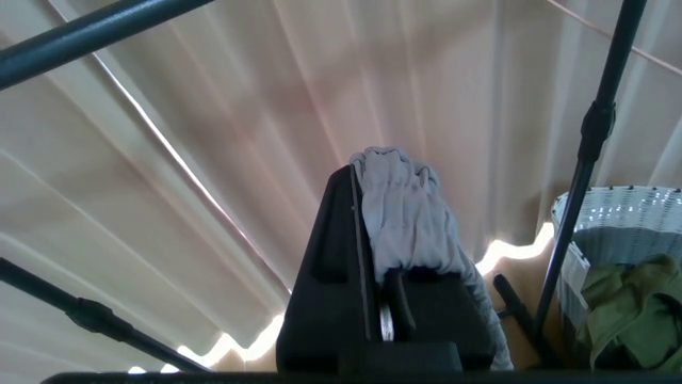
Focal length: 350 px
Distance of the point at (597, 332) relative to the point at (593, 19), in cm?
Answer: About 59.1 cm
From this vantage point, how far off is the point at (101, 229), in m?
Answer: About 0.721 m
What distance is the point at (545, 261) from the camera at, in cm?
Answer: About 115.0 cm
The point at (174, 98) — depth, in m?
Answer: About 0.597 m
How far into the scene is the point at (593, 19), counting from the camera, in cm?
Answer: About 68.5 cm
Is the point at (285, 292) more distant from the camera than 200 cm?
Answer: No
